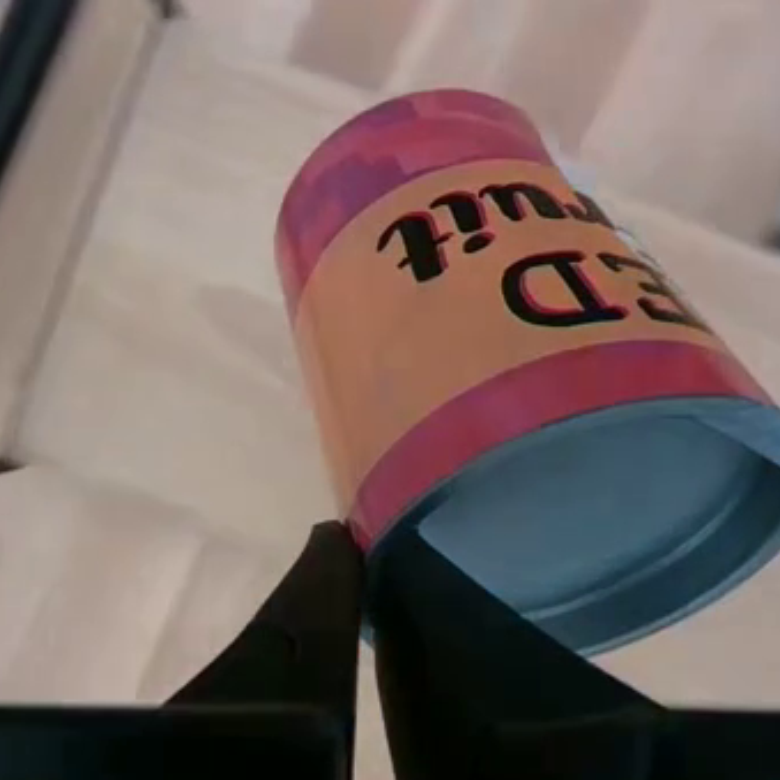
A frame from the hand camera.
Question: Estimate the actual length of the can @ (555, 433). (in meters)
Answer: 0.098

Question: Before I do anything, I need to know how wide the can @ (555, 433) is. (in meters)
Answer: 0.055

